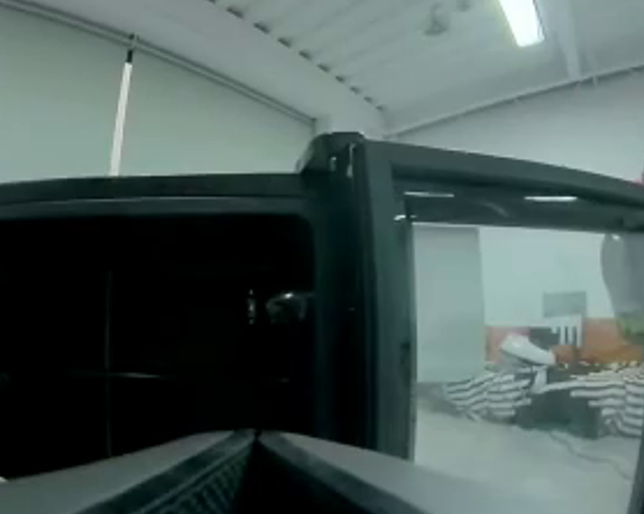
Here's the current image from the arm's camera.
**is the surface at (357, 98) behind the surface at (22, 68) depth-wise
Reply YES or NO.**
YES.

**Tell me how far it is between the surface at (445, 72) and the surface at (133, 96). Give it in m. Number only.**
2.57

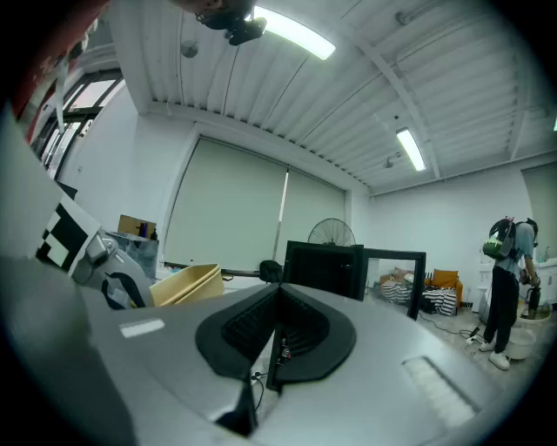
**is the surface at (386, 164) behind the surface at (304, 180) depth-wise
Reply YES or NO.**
NO.

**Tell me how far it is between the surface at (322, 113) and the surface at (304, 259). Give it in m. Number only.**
2.02

